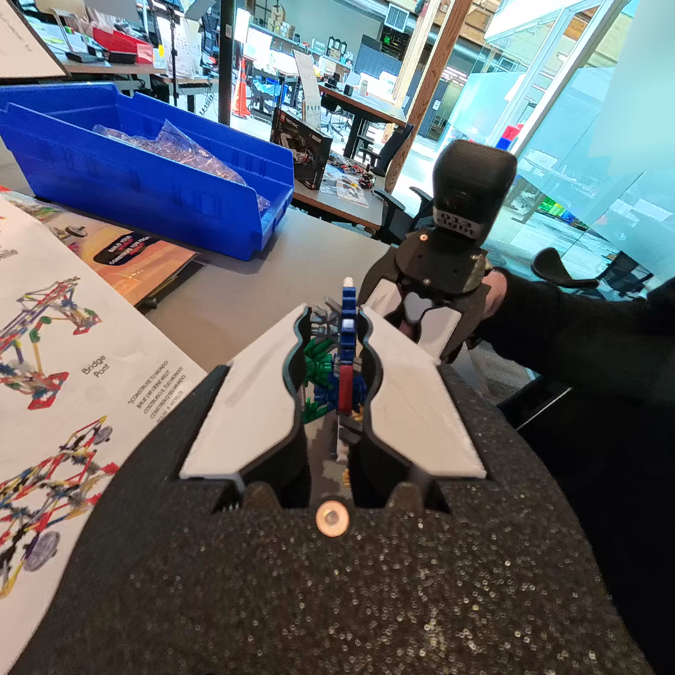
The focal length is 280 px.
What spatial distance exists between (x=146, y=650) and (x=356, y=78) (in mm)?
6624

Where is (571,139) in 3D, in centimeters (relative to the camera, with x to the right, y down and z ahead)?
(234.2, -197.7, 283.1)

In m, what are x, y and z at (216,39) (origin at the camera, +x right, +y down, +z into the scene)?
(-1.885, -4.628, 4.394)

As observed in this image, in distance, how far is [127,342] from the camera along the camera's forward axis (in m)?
0.126

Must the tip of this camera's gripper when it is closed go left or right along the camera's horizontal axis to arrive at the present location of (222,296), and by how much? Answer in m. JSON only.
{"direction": "left", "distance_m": 0.134}

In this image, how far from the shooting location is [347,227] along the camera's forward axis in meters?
1.934

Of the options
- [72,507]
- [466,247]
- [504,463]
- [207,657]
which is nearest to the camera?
[207,657]

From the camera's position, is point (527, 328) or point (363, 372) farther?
point (527, 328)

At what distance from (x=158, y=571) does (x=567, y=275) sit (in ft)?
2.199

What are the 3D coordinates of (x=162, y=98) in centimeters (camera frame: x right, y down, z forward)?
(-145.3, -198.8, 235.3)

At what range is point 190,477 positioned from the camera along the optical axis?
62mm

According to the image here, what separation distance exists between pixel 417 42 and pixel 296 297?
6672mm

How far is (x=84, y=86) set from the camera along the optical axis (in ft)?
1.255

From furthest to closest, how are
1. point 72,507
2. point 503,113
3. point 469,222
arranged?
point 503,113 > point 469,222 > point 72,507

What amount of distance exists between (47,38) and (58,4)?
0.249 metres

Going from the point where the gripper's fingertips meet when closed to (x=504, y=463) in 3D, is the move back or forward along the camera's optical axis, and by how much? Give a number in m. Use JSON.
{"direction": "back", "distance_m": 0.087}

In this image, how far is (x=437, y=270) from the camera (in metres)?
0.229

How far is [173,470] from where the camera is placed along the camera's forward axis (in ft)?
0.207

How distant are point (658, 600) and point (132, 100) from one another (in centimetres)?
78.8

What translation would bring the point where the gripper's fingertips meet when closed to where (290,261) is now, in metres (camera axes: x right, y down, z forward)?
(-0.070, -0.099, 0.275)

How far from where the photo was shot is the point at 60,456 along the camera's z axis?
97 mm

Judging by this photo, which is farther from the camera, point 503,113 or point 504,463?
point 503,113

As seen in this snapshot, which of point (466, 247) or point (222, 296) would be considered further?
point (222, 296)

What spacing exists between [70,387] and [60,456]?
0.94 inches

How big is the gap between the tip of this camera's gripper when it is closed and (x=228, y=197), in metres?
0.256

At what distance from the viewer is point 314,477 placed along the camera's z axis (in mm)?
223

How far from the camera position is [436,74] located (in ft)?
9.463
